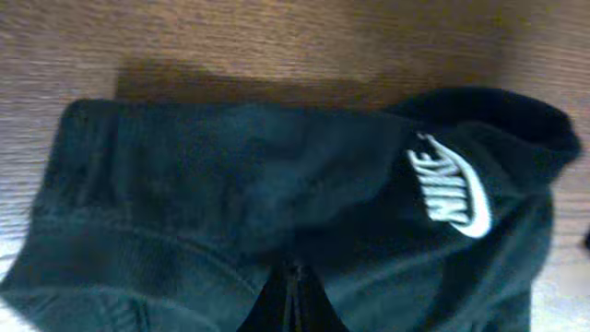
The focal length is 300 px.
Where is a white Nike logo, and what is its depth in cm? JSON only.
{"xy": [449, 180], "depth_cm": 11.4}
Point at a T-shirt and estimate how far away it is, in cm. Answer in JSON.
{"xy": [244, 217], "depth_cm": 11.3}
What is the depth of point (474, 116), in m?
0.130
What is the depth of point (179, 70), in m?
0.105
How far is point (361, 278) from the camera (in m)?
0.112
